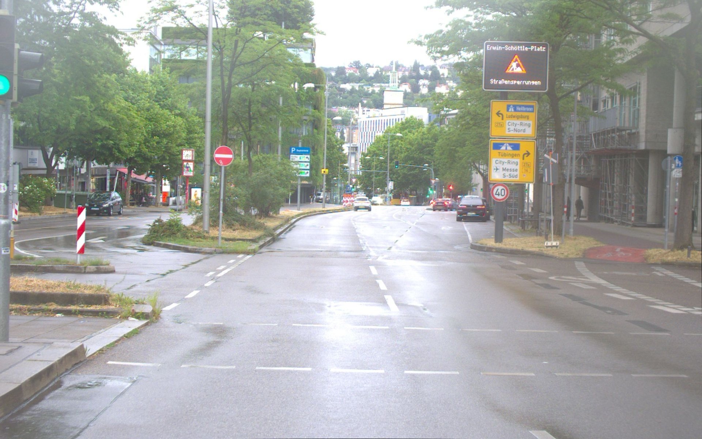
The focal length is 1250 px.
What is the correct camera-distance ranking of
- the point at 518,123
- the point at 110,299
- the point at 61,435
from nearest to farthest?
the point at 61,435 → the point at 110,299 → the point at 518,123

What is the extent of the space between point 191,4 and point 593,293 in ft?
89.1

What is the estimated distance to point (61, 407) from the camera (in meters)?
9.39

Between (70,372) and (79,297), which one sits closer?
(70,372)

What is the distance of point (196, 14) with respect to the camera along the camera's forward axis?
4592 centimetres

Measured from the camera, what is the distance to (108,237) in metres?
26.8

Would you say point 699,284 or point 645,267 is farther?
point 645,267

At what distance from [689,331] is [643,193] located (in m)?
51.3

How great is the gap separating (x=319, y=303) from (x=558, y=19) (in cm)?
2521

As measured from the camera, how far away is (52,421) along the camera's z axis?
8.96 m

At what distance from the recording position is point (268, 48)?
4990cm

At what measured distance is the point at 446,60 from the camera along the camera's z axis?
43224mm

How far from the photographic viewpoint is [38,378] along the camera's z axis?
32.3 ft

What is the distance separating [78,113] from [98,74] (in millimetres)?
4864

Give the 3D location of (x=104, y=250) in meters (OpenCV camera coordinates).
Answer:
(-5.20, 0.75, 26.66)

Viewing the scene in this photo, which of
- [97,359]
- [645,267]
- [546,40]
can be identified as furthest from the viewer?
[546,40]

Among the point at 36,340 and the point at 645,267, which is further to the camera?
the point at 645,267

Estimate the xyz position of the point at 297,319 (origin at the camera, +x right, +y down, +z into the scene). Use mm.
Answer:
(-685, 1373, 16582)

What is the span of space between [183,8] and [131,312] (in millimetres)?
32049

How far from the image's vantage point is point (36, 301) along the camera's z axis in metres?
16.1

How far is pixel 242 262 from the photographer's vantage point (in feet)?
103

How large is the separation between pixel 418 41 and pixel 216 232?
10747 mm

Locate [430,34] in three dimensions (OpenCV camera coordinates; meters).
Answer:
(3.01, -6.64, 46.31)
